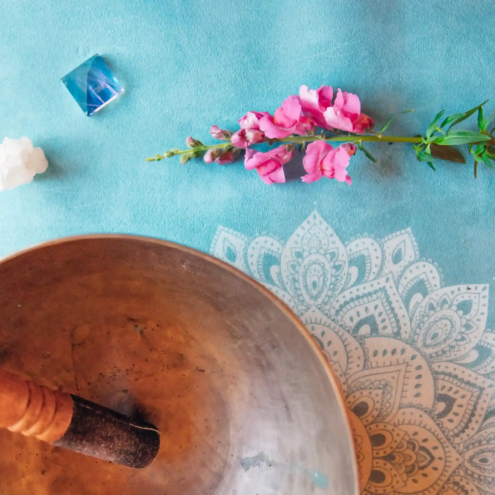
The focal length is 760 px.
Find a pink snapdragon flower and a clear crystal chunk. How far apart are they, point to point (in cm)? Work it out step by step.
Pink snapdragon flower: at (327, 161), depth ~ 48.2 cm
Clear crystal chunk: at (92, 85), depth ~ 50.4 cm
Gap in the image plane ~ 16.1 cm
Depth gap = 50.4 - 48.2 = 2.2 cm
Straight-line distance = sqrt(gap in the image plane**2 + depth gap**2) = sqrt(16.1**2 + 2.2**2) = 16.2 cm
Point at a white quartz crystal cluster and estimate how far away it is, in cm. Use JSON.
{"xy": [13, 163], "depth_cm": 49.2}
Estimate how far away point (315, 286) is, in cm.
49.8
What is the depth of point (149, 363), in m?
0.42
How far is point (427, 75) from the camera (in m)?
0.50
